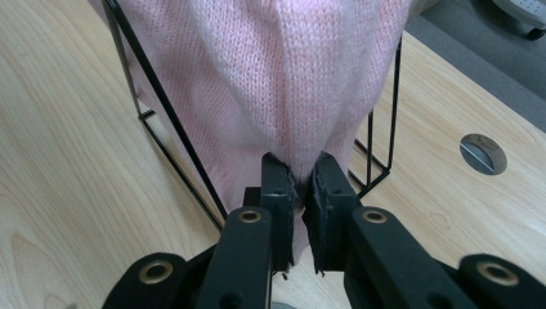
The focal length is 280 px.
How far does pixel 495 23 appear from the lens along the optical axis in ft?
4.512

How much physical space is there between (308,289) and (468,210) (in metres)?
0.170

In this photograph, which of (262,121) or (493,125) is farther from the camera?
(493,125)

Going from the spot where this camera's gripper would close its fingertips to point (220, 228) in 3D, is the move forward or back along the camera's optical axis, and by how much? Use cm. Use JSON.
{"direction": "forward", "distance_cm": 11.8}

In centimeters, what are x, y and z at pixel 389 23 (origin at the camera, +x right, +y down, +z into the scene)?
(3.7, -4.1, 8.7)

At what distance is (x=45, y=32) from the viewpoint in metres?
0.314

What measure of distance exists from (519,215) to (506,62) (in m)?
1.367

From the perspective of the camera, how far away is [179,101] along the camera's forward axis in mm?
125

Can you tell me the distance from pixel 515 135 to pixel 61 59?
504 millimetres

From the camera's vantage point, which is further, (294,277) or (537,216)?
(537,216)

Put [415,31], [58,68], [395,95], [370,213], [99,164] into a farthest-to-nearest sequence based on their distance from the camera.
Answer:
1. [415,31]
2. [58,68]
3. [99,164]
4. [395,95]
5. [370,213]

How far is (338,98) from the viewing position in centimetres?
8.6

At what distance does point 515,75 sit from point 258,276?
1624 mm

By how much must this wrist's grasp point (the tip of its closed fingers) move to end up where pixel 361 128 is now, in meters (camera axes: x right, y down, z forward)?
(0.084, -0.034, 0.180)

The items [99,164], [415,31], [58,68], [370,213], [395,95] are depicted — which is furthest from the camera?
[415,31]

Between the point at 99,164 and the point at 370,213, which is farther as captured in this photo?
the point at 99,164

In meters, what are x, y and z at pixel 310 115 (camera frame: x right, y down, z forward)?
(0.012, -0.012, 0.084)

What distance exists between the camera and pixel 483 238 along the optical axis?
0.818 ft

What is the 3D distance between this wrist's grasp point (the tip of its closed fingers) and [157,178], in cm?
17.4

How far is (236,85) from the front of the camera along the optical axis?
0.085 meters

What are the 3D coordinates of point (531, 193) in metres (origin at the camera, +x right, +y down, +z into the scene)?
(0.257, 0.039, 0.276)

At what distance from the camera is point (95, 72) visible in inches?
11.59

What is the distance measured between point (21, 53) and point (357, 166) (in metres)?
0.371

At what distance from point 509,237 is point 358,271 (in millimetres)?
272

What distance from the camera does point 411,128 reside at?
0.980 ft

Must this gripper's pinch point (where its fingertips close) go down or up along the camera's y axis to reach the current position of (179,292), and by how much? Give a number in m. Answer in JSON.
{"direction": "down", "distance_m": 0.020}

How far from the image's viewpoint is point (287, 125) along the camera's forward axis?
8.8 centimetres
